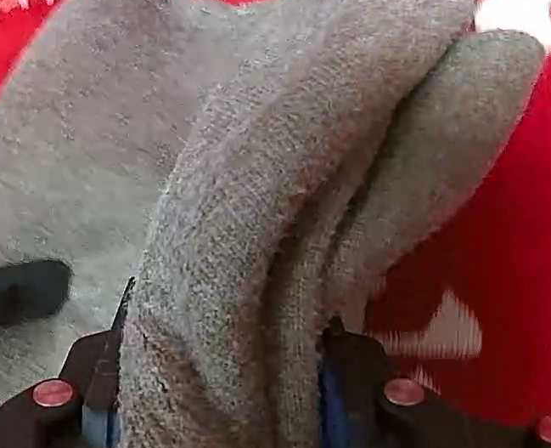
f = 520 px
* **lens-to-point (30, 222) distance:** 6.2 inches
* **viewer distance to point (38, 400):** 3.1 inches
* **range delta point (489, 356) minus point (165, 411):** 2.9 inches
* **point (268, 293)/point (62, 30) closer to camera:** point (268, 293)
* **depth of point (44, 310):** 5.7 inches
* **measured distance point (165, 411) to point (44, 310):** 3.3 inches
